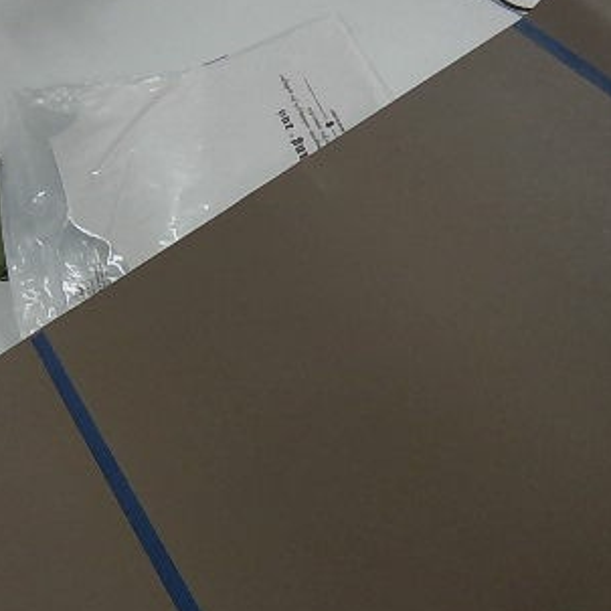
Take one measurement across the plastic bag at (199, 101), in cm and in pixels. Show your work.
True span: about 35.6 cm
Edge pixels: (2, 228), (327, 19)
Span in the image = sqrt((327 - 2)^2 + (228 - 19)^2) = 386 px
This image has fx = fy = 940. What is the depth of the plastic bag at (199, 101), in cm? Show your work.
Distance from the camera = focal length * true span / span in the image = 940 * 35.6 / 386 = 86.7 cm
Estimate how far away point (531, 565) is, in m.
0.464
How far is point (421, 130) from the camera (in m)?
0.636
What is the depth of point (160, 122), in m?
0.836
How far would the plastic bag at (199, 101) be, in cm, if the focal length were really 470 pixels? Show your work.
Distance from the camera = focal length * true span / span in the image = 470 * 35.6 / 386 = 43.3 cm
